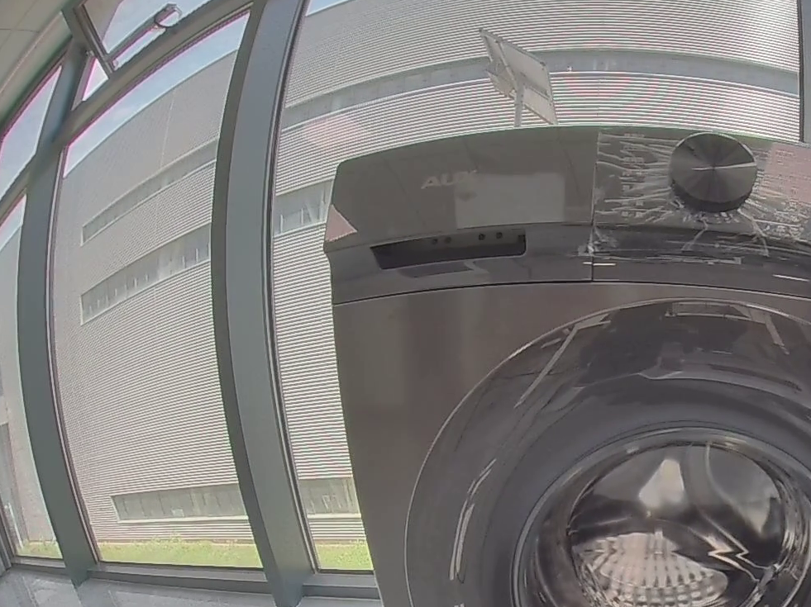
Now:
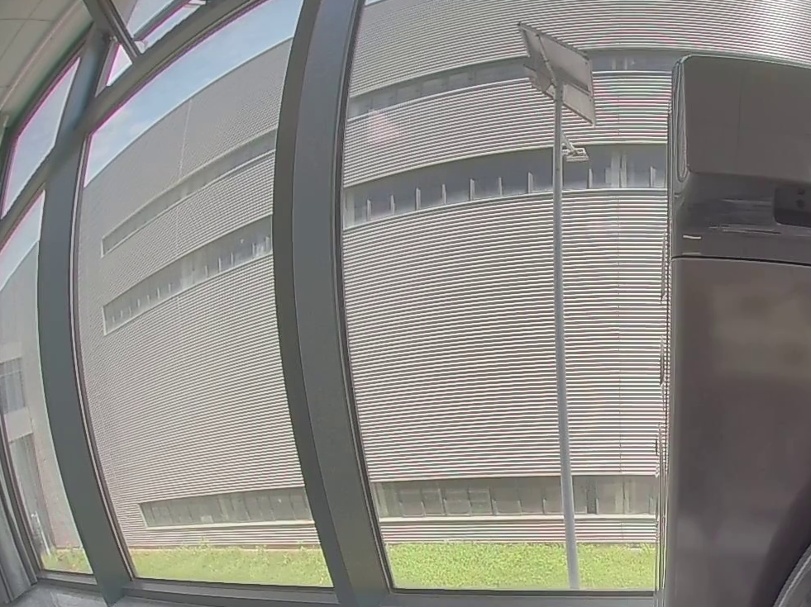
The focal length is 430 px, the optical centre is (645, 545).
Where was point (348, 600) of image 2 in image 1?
[275, 579]
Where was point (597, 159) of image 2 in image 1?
hidden
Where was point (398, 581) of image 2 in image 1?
[322, 563]
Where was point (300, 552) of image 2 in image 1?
[240, 536]
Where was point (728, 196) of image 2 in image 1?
[354, 262]
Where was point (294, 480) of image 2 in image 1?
[234, 471]
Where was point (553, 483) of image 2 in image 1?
hidden
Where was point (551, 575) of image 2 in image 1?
hidden
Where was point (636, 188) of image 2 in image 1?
hidden
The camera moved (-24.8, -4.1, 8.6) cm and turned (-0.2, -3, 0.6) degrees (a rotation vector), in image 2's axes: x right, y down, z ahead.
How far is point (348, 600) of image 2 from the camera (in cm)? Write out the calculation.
Same point in image 1: (275, 579)
Lens distortion: too large to triangulate
Estimated depth ≈ 98.5 cm
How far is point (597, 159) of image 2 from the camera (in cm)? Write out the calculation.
Same point in image 1: hidden, so can't triangulate
Estimated depth ≈ 70.9 cm
